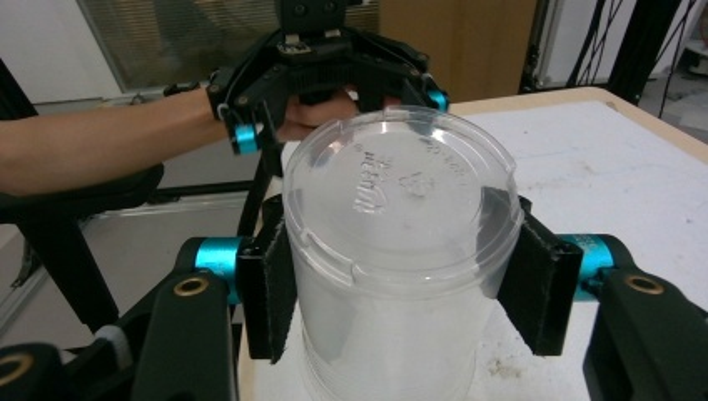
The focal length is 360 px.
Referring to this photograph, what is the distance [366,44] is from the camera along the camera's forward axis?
24.5 cm

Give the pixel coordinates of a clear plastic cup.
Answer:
(401, 251)

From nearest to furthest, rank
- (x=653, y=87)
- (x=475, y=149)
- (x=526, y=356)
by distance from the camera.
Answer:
(x=475, y=149) < (x=526, y=356) < (x=653, y=87)

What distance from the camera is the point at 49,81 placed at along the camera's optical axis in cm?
251.8

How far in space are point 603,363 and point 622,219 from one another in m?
0.366

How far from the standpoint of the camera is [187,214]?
1479 mm

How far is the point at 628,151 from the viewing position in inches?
17.64

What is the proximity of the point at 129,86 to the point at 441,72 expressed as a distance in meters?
2.211

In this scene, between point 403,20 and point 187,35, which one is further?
point 187,35

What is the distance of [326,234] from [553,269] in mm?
47

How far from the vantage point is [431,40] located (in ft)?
5.863

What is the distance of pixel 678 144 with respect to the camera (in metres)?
0.483

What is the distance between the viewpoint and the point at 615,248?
0.076 meters

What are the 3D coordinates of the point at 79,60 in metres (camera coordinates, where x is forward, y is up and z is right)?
(2.457, 0.949, -1.872)

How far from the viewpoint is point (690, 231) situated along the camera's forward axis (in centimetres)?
33.8

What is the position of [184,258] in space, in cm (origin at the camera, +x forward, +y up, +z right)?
(7.5, -1.2, -3.5)

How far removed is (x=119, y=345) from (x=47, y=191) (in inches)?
16.13

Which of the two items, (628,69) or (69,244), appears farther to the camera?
(628,69)
